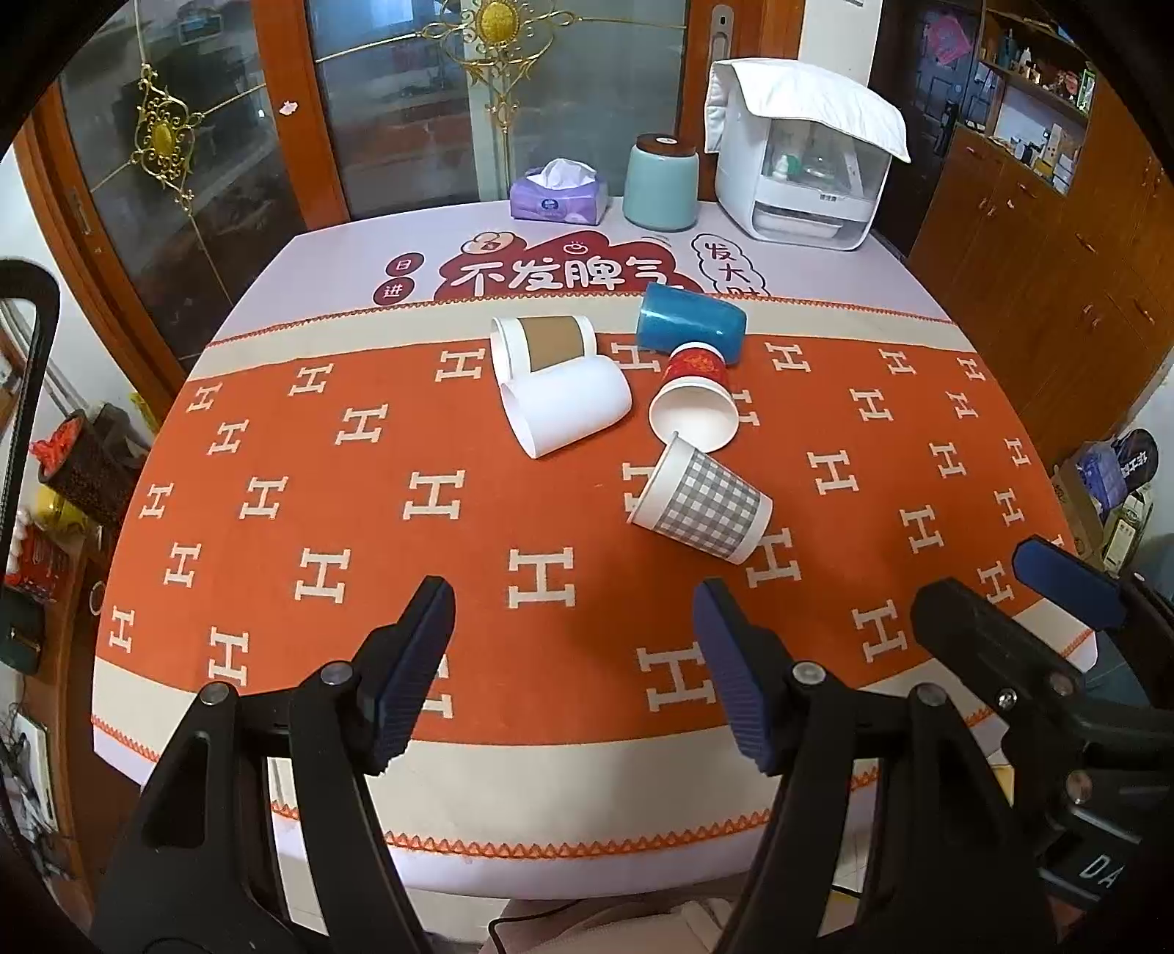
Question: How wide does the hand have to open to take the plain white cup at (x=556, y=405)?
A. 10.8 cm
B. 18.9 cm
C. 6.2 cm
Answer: C.

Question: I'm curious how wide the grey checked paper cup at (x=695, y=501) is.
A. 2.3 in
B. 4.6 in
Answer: A.

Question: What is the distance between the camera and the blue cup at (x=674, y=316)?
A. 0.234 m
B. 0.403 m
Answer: B.

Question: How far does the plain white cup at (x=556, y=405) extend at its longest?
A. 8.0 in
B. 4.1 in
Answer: B.

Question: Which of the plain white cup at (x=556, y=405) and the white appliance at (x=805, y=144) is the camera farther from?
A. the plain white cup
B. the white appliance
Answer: B.

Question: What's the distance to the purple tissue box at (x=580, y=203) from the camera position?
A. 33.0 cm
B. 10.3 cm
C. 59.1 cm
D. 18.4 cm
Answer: C.

